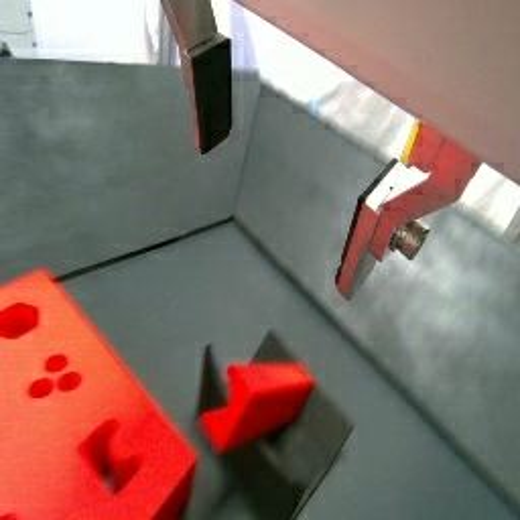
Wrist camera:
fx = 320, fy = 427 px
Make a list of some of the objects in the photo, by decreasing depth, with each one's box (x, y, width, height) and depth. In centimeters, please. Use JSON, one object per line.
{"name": "red block with holes", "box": [0, 270, 197, 250], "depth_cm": 23.6}
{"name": "red plastic block", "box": [199, 364, 114, 89], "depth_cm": 22.4}

